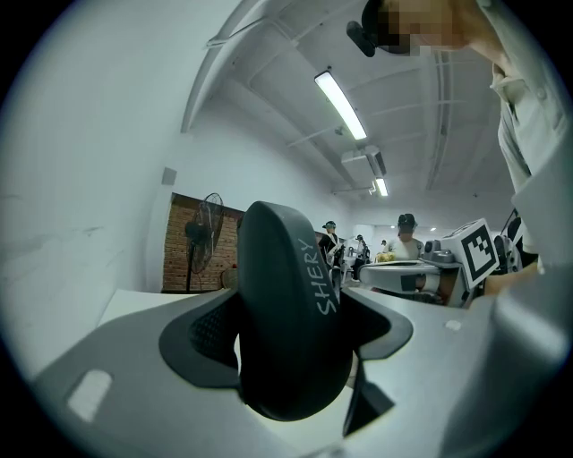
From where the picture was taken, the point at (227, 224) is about 2.01 m away.
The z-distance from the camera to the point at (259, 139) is 2.09 m.
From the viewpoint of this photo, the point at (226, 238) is 2.01 m away.
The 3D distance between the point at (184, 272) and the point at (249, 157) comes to 2.00 m.
